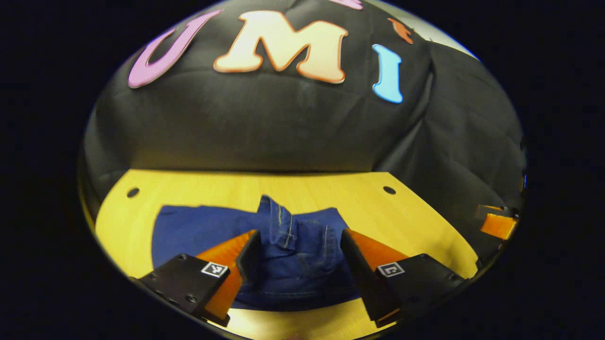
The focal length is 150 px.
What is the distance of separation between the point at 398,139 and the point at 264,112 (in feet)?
1.744

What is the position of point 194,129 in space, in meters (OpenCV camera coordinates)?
(-0.281, -0.127, 0.306)

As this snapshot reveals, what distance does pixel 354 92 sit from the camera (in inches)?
14.55

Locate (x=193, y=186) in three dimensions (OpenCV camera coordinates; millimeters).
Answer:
(-306, 45, 347)

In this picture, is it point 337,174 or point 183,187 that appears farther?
point 337,174

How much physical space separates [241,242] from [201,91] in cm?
36.9

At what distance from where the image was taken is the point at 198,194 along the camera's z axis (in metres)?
0.326

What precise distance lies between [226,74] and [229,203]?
348mm

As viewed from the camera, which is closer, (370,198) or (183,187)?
(183,187)

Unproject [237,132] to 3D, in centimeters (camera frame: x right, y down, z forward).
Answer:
(-16.5, -11.6, 35.3)

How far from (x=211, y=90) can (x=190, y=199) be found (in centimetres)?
30.6

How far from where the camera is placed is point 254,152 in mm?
407

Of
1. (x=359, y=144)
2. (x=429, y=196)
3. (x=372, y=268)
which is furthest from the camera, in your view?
(x=429, y=196)

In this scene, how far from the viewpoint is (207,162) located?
1.261 feet

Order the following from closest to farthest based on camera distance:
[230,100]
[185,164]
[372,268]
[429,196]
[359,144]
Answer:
1. [372,268]
2. [230,100]
3. [185,164]
4. [359,144]
5. [429,196]

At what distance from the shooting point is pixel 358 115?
16.60 inches

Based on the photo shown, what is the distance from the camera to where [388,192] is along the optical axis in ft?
1.547

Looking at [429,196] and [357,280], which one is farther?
[429,196]

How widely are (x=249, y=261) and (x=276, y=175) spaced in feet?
1.282

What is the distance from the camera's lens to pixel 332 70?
31.1cm

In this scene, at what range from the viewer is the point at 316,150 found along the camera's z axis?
0.461 m

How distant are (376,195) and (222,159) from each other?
0.493 metres

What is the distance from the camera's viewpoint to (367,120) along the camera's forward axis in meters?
0.441
